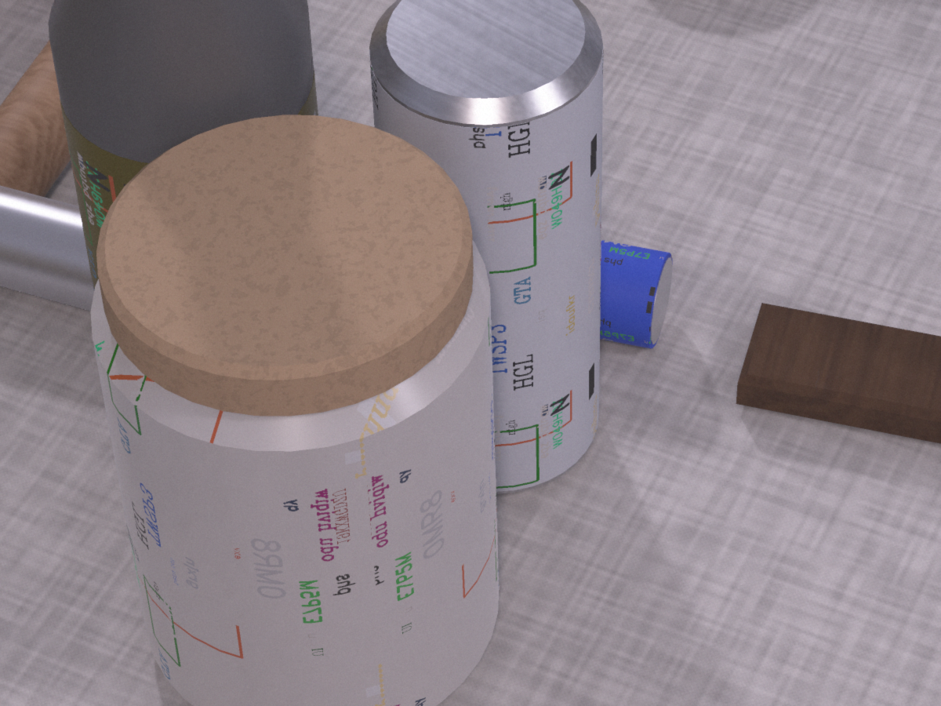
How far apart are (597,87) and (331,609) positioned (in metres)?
0.131

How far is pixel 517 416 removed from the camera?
0.683 meters

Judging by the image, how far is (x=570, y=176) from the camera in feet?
2.080

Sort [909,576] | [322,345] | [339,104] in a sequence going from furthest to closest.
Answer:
[339,104] > [909,576] > [322,345]

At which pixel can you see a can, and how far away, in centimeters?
(520,193), 62.9 centimeters

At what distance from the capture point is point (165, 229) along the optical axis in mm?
591

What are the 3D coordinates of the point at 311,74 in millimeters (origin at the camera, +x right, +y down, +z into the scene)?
(-37, -65, 645)

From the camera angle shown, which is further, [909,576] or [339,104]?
[339,104]

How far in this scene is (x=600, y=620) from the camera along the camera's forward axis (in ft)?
2.233

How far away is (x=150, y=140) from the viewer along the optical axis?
0.624 m

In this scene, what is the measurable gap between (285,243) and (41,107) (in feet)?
0.694

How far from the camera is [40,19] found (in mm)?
842

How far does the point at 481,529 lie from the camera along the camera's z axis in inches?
25.03

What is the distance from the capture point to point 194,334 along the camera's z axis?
22.45 inches

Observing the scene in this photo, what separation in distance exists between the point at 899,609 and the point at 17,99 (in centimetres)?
28.6

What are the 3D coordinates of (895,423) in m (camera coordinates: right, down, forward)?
(0.109, 0.018, 0.714)

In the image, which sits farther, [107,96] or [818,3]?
[818,3]

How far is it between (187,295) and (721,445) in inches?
7.51
